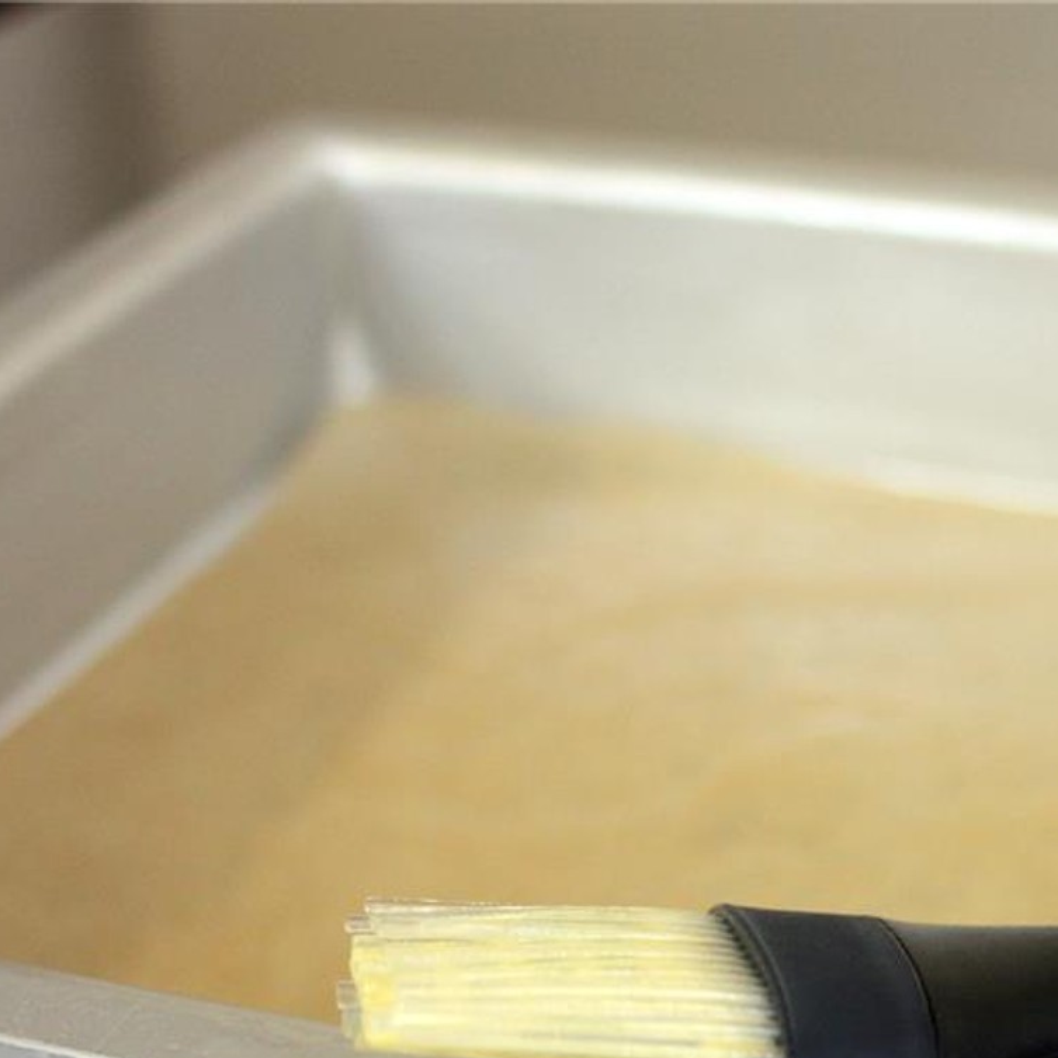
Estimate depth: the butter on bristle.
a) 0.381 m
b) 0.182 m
a)
